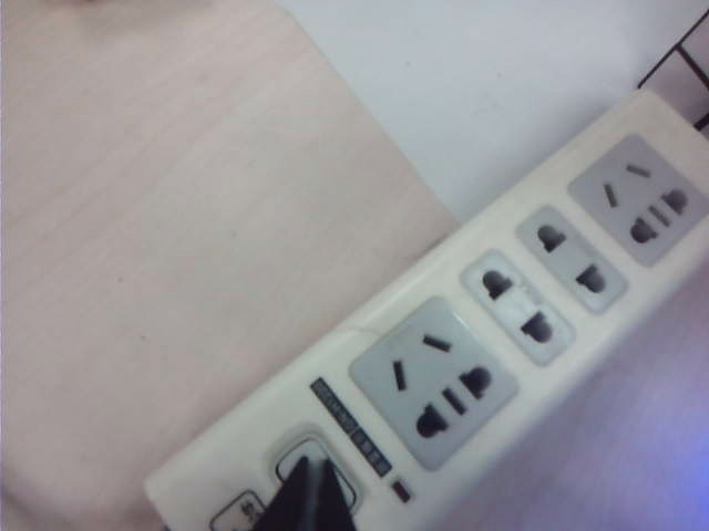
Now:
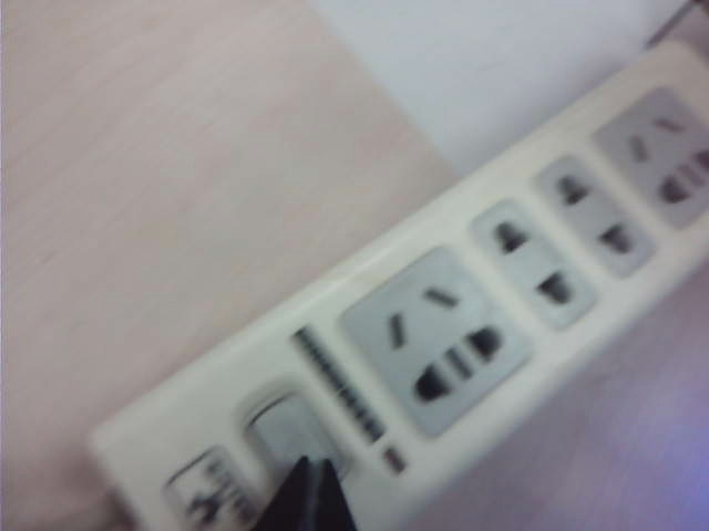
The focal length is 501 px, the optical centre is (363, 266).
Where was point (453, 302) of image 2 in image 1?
[447, 347]
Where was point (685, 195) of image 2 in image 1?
[653, 234]
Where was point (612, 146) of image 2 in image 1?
[586, 195]
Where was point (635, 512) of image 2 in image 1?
[628, 520]
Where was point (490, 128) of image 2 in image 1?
[484, 174]
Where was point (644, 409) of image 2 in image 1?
[634, 425]
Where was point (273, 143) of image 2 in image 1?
[291, 200]
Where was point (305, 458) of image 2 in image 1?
on the gripper
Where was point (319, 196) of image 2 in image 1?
[333, 245]
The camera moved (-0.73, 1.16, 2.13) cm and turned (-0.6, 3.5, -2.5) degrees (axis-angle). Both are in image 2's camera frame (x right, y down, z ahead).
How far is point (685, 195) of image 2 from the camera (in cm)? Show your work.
Same point in image 1: (653, 234)
Lens distortion: small
Corrected for the turn = (653, 234) rotated by (0.6, -3.5, 2.5) degrees = (615, 241)
Parallax in x = 615 - 685 = -70 px
Pixels from centre = 615 - 363 = 252 px
Depth = (focal length * move right - pixels from centre * move ahead) / parallax = (501 * (-0.73) - 252 * 2.13) / (-70) = (-365.73 - 536.76) / (-70) = -902.49 / (-70) = 12.9 cm
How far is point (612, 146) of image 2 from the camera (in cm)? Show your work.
Same point in image 1: (586, 195)
Lens distortion: small
Corrected for the turn = (586, 195) rotated by (0.6, -3.5, 2.5) degrees = (553, 200)
Parallax in x = 553 - 612 = -59 px
Pixels from centre = 553 - 363 = 190 px
Depth = (focal length * move right - pixels from centre * move ahead) / parallax = (501 * (-0.73) - 190 * 2.13) / (-59) = (-365.73 - 404.7) / (-59) = -770.43 / (-59) = 13.1 cm
